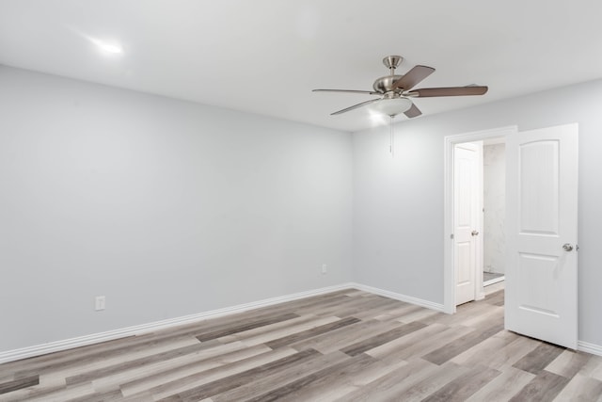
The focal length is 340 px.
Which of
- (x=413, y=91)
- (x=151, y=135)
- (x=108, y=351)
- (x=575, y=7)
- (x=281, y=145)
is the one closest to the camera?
(x=575, y=7)

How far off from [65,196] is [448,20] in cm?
348

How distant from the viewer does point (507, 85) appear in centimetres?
329

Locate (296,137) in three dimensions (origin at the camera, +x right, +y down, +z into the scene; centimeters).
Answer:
(-6, -91, 487)

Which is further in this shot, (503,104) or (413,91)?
(503,104)

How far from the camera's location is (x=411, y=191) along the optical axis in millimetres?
4668

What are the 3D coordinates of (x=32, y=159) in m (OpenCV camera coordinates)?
(-2.39, -0.37, 3.01)

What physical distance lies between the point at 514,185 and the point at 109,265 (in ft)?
13.9

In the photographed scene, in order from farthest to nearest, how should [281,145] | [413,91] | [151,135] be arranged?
[281,145] → [151,135] → [413,91]

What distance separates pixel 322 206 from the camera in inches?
203

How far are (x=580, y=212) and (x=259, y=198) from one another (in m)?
3.45

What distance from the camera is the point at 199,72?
3.05 metres

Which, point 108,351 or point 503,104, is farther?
point 503,104

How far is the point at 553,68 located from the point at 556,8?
1.09 meters

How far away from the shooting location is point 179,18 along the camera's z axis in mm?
2150

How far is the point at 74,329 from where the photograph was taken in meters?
3.18

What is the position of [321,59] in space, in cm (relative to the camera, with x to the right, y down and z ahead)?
(17, -115, 276)

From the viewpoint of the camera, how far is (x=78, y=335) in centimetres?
319

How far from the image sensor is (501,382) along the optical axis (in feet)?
8.49

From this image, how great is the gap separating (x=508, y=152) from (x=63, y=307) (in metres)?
4.71

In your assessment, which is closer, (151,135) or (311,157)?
(151,135)

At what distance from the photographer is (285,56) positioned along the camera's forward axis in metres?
2.71

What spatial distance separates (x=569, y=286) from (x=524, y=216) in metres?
0.76
